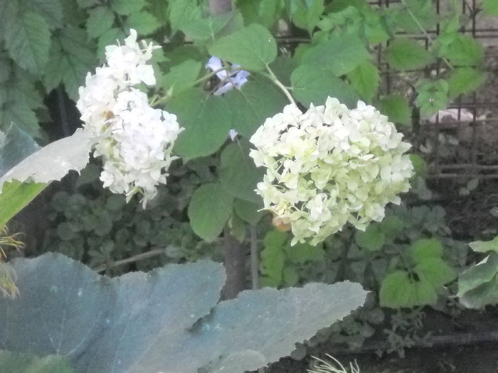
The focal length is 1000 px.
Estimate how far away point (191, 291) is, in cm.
86.4
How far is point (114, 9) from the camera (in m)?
1.23
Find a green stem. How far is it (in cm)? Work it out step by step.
Location: (278, 84)
Edge pixels: (266, 65), (295, 104)
Apparent size = √((295 - 266)² + (104 - 65)²) = 49 px
Actual size ≈ 4.7 cm
Distance from the camera = focal length · actual size / apparent size = 1000 · 4.7 / 49 = 95.9 cm
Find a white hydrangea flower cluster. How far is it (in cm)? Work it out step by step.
Location: (127, 121)
Edge pixels: (116, 46), (144, 205)
Apparent size = √((144 - 116)² + (205 - 46)²) = 161 px
Actual size ≈ 14.8 cm
Distance from the camera = focal length · actual size / apparent size = 1000 · 14.8 / 161 = 91.9 cm
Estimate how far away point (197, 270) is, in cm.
87.1
